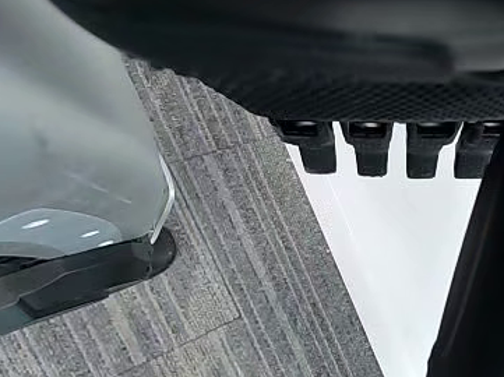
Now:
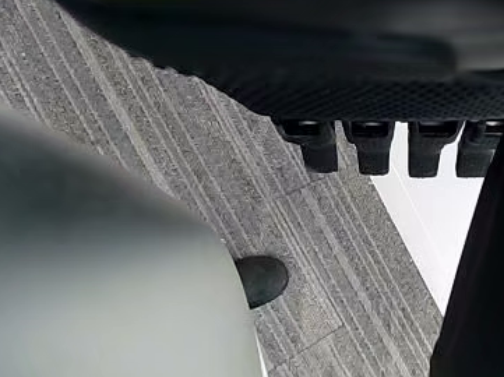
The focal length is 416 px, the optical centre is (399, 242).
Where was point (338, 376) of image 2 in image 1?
[227, 375]
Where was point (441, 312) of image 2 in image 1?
[356, 310]
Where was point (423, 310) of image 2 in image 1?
[337, 307]
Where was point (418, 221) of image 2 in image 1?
[336, 205]
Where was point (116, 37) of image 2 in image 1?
on the gripper
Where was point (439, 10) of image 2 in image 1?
on the gripper
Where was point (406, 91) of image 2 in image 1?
on the gripper
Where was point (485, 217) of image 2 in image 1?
on the gripper
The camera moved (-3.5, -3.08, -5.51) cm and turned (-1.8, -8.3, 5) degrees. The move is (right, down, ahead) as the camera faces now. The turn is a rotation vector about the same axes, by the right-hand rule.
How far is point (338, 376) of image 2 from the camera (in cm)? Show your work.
Match in image 1: (227, 375)
Lens distortion: small
Corrected for the turn = (227, 375) rotated by (1.8, 8.3, -5) degrees = (306, 366)
Shift in x = 306 - 338 = -32 px
Pixels from centre = 306 - 399 = -93 px
Depth = (focal length × move right - pixels from centre × move ahead) / shift = (416 × (-3.5) - (-93) × (-5.51)) / (-32) = (-1456 - 512.43) / (-32) = -1968.43 / (-32) = 61.5 cm
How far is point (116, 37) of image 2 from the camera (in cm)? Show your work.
Match in image 1: it moves with the camera, so can't triangulate
Estimated depth ≈ 5.0 cm
